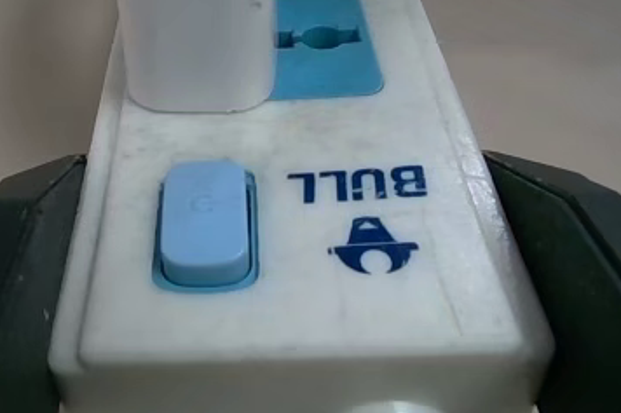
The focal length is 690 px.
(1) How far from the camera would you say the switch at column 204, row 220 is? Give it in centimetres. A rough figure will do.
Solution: About 8 centimetres.
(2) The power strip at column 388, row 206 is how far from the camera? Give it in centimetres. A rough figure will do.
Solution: 9 centimetres.
